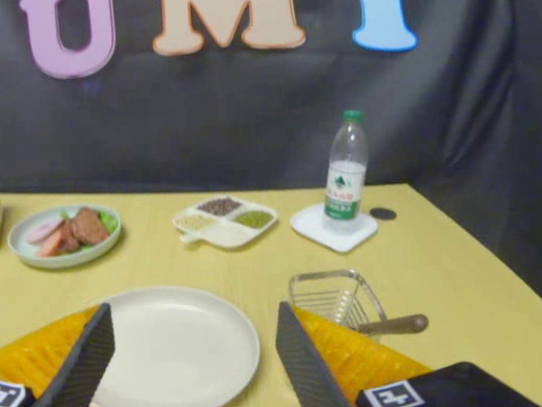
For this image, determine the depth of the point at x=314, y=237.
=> 22.9 inches
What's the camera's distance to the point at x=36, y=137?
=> 27.0 inches
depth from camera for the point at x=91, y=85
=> 25.7 inches
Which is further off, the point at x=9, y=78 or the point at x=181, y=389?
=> the point at x=9, y=78
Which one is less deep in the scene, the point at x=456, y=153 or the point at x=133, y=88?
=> the point at x=133, y=88
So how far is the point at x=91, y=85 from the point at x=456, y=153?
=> 37.1 inches
